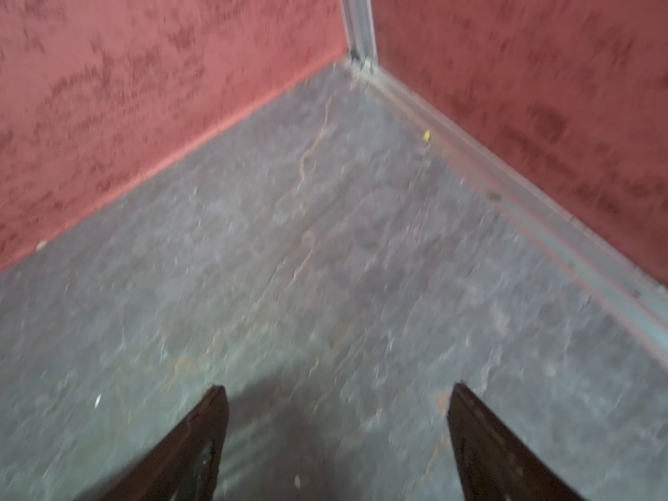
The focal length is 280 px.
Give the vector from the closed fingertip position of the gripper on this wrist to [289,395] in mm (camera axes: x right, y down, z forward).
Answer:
(-41, 72, 157)

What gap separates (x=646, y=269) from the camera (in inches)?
10.11

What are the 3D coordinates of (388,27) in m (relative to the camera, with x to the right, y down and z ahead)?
(0.081, -0.311, 0.414)

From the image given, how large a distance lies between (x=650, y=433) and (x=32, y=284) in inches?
27.18

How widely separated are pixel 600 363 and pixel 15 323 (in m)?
0.657

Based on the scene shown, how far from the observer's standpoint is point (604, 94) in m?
0.212

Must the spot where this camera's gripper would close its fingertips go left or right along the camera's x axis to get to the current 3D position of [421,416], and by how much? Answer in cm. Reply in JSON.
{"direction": "right", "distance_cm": 6.8}

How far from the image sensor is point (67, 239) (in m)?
0.435

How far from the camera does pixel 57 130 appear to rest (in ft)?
1.231

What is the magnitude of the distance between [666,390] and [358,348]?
0.213 meters

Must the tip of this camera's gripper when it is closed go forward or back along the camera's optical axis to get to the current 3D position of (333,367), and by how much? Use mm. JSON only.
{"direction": "forward", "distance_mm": 157}

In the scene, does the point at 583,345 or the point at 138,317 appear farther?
the point at 138,317

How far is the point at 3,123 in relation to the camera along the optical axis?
0.346m

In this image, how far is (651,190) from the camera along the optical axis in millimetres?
219

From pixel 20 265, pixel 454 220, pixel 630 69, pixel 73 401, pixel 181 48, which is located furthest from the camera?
pixel 20 265

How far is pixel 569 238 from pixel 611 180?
0.211ft

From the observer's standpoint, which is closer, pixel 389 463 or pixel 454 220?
pixel 389 463

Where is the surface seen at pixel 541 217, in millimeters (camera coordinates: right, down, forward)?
(223, -33, 300)

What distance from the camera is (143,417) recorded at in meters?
0.281

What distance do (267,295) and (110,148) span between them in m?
0.344

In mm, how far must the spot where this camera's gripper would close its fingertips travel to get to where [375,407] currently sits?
156

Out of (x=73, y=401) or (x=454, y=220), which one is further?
(x=73, y=401)

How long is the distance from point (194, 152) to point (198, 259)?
7.44 inches

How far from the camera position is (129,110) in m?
0.396

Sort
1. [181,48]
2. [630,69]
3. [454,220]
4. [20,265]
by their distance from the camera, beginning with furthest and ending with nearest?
1. [20,265]
2. [181,48]
3. [454,220]
4. [630,69]

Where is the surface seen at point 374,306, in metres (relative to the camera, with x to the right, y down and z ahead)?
(0.039, 0.049, 0.267)

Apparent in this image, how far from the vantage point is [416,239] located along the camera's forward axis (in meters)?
0.285
